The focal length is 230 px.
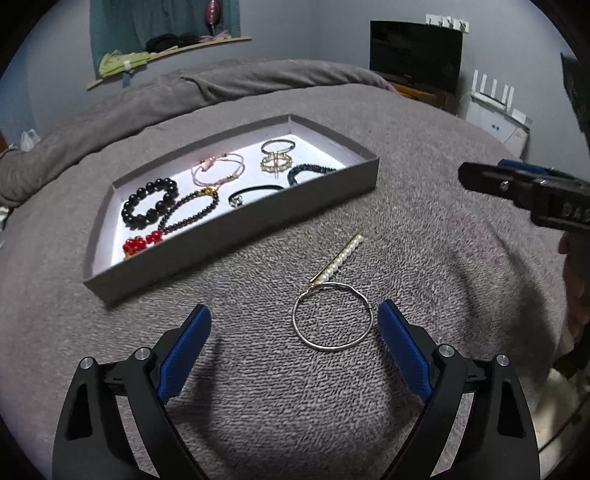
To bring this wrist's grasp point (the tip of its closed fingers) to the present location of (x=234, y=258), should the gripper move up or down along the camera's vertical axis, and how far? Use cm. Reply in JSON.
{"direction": "up", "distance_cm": 2.4}

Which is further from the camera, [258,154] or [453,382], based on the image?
[258,154]

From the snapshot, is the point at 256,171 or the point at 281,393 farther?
the point at 256,171

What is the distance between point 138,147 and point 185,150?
10.58 inches

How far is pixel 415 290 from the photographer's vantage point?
139 millimetres

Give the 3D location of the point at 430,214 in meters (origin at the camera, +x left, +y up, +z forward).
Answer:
(-0.131, 0.029, 0.191)

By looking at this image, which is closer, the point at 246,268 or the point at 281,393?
the point at 281,393

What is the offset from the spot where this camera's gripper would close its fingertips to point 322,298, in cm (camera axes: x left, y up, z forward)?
(-1.8, -0.1, 1.6)

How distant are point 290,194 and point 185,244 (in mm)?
89

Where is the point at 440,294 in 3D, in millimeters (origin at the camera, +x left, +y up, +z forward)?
(-102, -35, 134)

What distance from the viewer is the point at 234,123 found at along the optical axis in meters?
0.413

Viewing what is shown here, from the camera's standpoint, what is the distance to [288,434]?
0.085m

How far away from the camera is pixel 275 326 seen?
0.441ft

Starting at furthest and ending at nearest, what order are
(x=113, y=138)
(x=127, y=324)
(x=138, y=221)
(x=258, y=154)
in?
(x=113, y=138) > (x=258, y=154) > (x=138, y=221) > (x=127, y=324)

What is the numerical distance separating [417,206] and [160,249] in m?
0.229

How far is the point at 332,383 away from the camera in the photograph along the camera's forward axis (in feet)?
0.343

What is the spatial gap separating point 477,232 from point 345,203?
0.142 meters

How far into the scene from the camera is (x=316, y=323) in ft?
0.440

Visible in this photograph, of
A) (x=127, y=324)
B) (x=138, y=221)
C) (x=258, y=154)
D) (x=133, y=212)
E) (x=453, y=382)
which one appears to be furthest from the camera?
(x=258, y=154)

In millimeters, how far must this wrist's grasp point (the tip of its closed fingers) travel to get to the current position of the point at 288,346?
26

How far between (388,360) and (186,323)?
10.9 centimetres

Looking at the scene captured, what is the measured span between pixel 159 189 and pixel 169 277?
0.159m

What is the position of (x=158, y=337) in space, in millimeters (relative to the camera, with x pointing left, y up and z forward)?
(96, -66, 130)

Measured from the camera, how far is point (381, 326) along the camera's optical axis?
109 mm

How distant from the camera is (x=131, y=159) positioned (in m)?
0.361

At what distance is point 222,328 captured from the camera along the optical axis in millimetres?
136

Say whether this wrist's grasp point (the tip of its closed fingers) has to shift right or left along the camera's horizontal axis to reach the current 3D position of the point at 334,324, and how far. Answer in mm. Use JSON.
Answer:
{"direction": "right", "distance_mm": 24}
